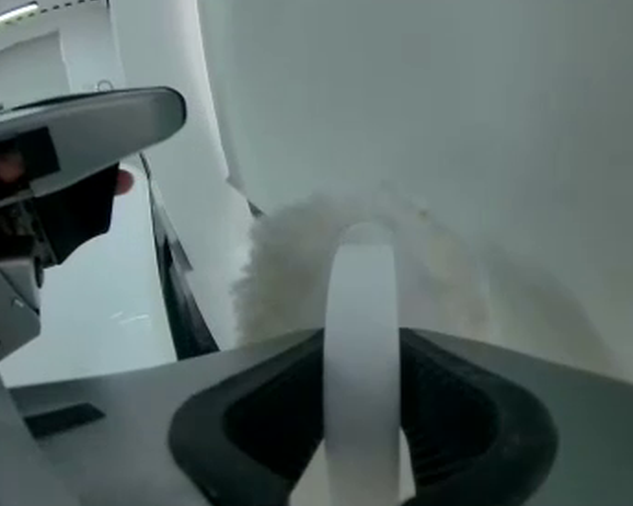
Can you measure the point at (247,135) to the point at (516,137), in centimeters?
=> 44.4 centimetres
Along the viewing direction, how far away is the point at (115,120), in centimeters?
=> 10.6 centimetres
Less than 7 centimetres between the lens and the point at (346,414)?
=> no
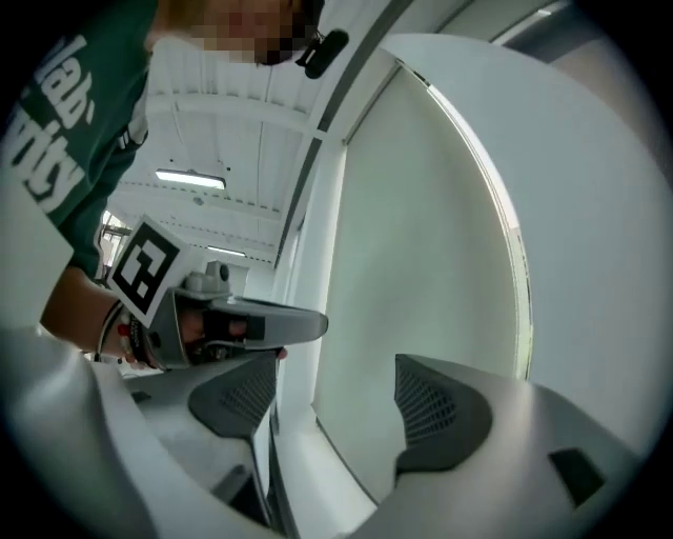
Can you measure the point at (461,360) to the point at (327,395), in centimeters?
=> 57.4 centimetres
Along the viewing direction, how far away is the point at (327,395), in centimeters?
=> 56.5 centimetres
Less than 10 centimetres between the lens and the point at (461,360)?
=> no
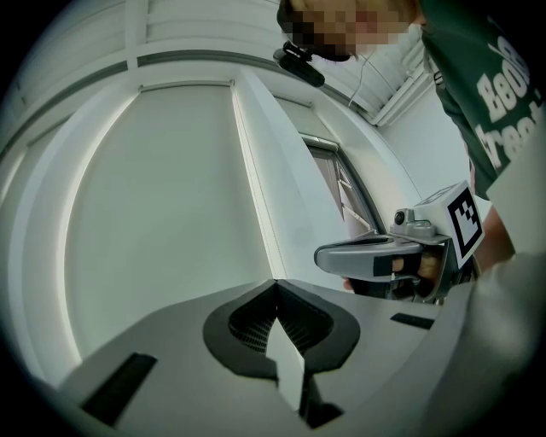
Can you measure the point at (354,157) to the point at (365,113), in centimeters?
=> 134.3 centimetres
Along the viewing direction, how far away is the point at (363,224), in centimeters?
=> 77.0 centimetres
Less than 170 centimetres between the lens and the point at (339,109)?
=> yes
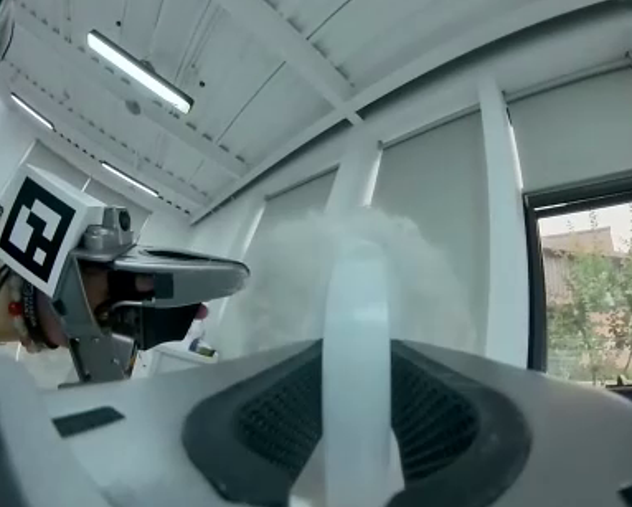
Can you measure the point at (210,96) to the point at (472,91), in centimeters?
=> 211.7 centimetres
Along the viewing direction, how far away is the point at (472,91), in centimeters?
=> 93.1 centimetres
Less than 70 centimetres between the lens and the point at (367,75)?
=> no
